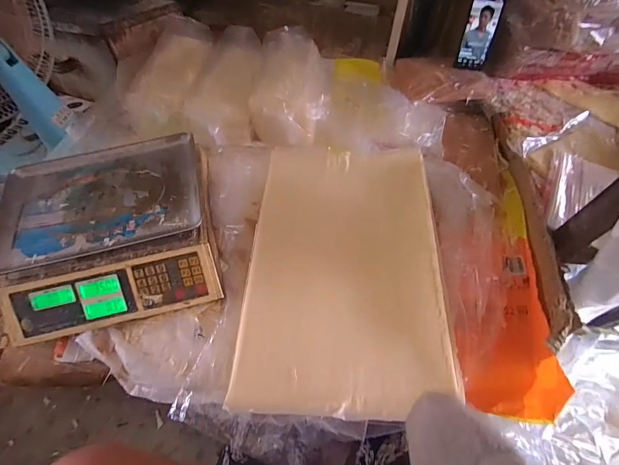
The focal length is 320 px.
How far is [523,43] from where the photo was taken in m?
0.75

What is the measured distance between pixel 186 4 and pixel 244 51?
804mm

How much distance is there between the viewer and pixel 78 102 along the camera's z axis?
897 millimetres

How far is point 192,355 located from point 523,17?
3.275ft

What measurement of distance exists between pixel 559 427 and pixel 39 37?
140.5 centimetres

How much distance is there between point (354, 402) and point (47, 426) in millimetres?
955

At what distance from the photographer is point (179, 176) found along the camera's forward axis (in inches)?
22.35

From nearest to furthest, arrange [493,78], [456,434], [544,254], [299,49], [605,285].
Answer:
[456,434], [605,285], [544,254], [299,49], [493,78]

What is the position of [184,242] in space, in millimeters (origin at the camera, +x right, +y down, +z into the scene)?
(-205, 17, 522)

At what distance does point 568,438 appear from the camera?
66.1cm

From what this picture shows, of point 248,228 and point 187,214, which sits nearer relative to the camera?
point 187,214

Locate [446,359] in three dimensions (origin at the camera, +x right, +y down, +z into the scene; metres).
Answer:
(0.207, 0.193, 0.481)

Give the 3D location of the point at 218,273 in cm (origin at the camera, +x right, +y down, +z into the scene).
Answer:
(-15.8, 7.1, 54.8)

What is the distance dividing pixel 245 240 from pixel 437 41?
92.6 centimetres

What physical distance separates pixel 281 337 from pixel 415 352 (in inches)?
8.27

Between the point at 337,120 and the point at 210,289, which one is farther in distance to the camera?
the point at 337,120

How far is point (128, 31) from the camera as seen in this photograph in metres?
0.75

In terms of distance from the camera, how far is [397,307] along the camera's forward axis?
52.6 centimetres

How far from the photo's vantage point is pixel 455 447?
0.502 ft

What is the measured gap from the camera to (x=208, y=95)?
64.0 cm

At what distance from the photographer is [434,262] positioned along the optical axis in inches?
22.12

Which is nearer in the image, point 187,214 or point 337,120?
point 187,214

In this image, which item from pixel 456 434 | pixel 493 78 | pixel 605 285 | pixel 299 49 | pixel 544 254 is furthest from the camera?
pixel 493 78
